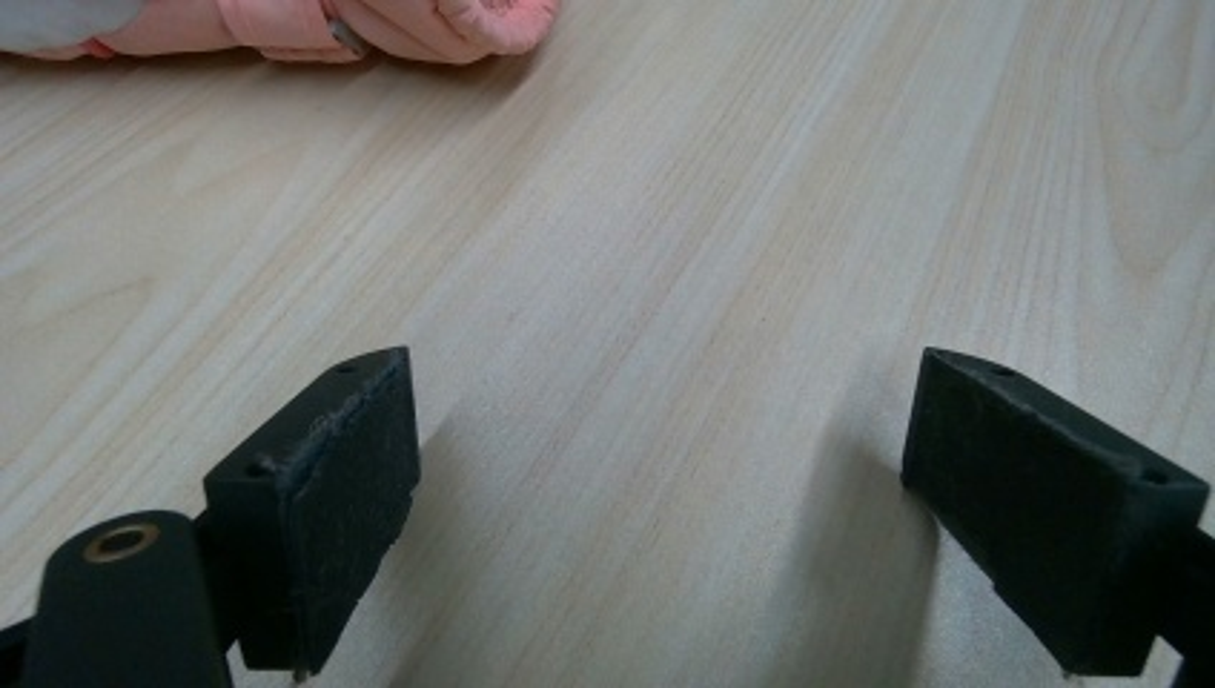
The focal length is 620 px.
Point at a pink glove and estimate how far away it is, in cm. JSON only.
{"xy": [454, 32], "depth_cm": 13.3}
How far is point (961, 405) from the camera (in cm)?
8.0
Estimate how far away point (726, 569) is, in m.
0.097
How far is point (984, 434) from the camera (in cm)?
7.7
